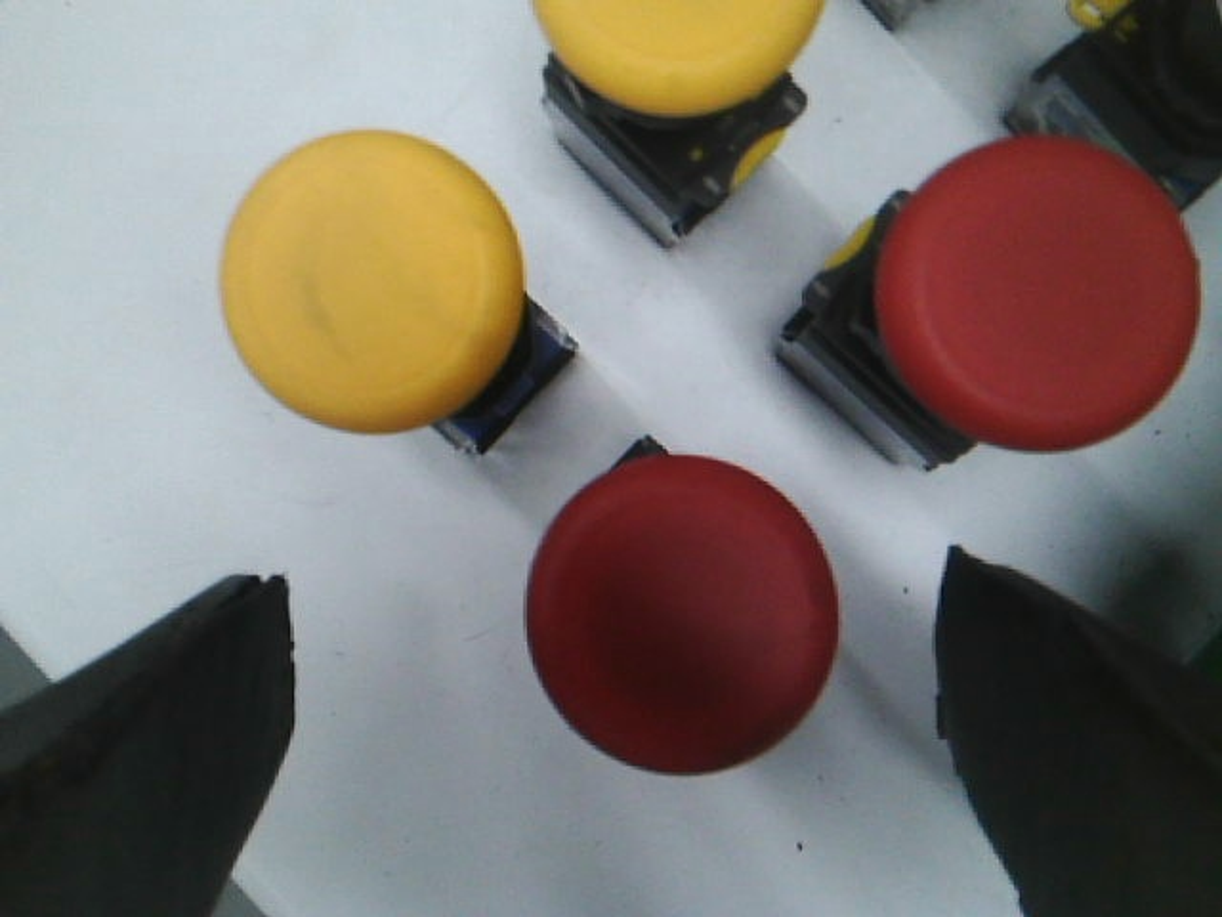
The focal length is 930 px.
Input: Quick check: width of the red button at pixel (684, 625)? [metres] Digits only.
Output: 0.037
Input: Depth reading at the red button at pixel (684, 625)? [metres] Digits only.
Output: 0.113
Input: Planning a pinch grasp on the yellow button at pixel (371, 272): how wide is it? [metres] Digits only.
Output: 0.037
